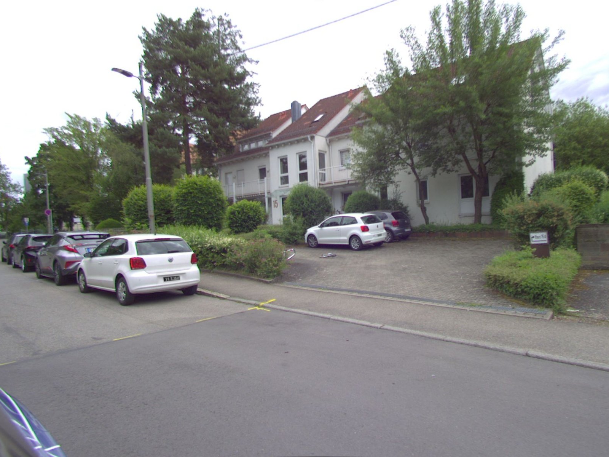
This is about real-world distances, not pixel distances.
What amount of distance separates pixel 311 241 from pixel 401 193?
731cm

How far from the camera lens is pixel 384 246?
955cm

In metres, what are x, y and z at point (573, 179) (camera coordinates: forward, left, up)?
(9.68, -7.07, 1.25)

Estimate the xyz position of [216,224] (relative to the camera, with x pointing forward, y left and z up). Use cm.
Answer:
(1159, 263, 13)

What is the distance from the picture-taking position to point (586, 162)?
437 inches

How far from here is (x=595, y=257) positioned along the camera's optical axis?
257 inches

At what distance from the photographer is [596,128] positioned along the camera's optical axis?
3469 centimetres

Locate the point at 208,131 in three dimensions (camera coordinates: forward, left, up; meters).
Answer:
(28.76, 7.17, 7.05)

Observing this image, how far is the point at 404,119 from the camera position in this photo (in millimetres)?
16829

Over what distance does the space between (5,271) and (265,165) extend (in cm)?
2073

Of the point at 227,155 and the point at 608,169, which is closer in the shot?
the point at 608,169

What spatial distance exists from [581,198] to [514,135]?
667 cm

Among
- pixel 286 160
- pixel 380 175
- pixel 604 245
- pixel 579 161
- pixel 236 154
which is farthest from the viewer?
pixel 236 154

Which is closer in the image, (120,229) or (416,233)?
(120,229)

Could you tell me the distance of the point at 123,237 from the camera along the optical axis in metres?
8.42

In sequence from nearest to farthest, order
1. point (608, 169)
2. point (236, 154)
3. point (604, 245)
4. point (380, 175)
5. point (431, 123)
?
point (604, 245) < point (608, 169) < point (431, 123) < point (380, 175) < point (236, 154)

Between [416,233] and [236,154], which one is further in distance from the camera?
[236,154]

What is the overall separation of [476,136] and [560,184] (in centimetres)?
951

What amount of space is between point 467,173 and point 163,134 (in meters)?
19.0

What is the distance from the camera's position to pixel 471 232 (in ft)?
36.3

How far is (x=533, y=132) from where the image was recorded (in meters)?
16.8

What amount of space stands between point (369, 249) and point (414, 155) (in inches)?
401

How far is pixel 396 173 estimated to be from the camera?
64.0 feet
